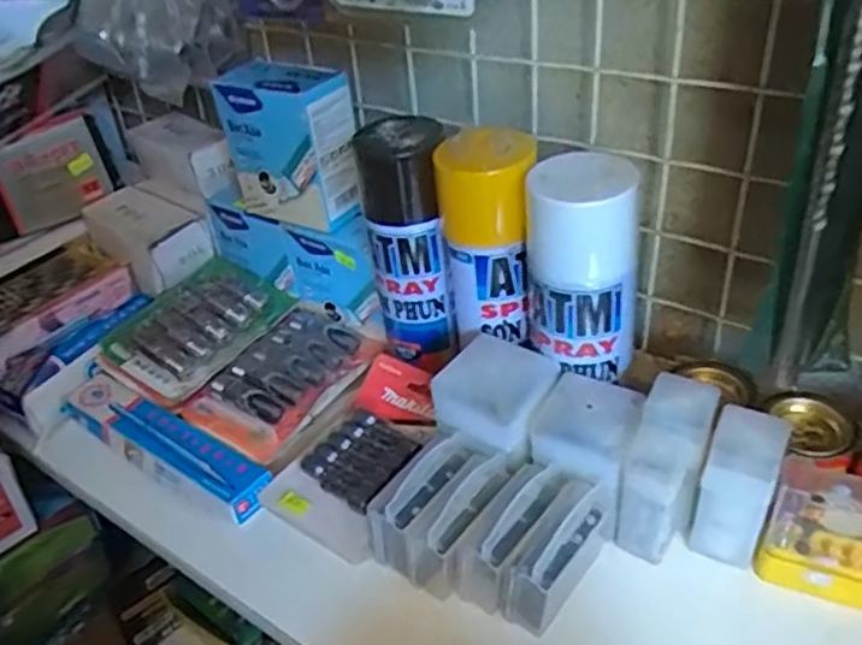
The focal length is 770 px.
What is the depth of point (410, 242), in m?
0.517
